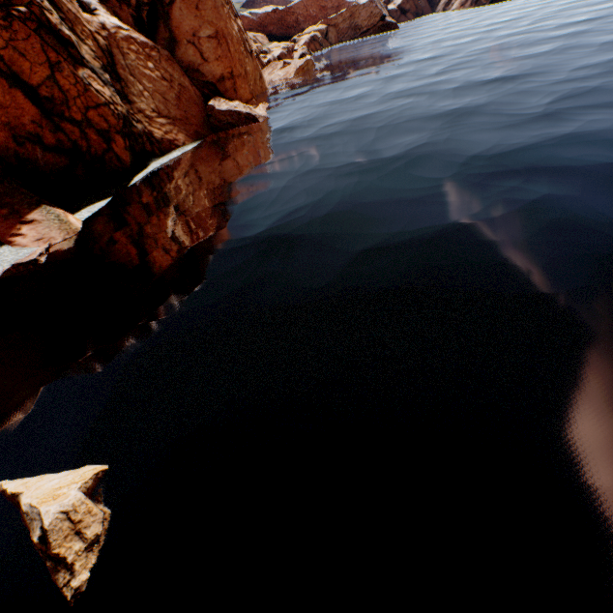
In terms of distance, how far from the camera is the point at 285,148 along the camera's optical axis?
24404 mm

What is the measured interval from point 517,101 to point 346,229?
1908cm

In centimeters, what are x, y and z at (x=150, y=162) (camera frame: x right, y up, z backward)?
(-1439, 1328, -2852)

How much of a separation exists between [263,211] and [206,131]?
22674 millimetres

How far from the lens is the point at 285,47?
76.4 meters

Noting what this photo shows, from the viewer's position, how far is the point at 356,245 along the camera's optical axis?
1264 centimetres

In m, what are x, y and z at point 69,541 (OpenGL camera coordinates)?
(-4.72, -4.68, -6.20)

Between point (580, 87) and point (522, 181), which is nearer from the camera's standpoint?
point (522, 181)

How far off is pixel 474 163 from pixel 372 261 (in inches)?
371

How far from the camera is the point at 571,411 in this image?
21.5 feet

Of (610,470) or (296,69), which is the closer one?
(610,470)

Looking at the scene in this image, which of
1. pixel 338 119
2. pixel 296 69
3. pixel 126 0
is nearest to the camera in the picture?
pixel 338 119

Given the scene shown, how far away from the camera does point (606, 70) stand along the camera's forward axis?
75.3 ft

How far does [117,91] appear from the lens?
27.6m

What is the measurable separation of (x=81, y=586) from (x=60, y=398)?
18.4 feet

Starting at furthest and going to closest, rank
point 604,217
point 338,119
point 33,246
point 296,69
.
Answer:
point 296,69 > point 338,119 > point 33,246 > point 604,217

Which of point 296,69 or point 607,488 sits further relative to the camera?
point 296,69

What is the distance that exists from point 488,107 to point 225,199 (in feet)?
64.6

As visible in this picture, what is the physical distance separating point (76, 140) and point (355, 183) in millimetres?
22929

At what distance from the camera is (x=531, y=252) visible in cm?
1028

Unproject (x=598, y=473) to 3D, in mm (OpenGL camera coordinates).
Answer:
(5383, -3071, -5706)

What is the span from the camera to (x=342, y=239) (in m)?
13.2

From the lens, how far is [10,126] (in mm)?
21798
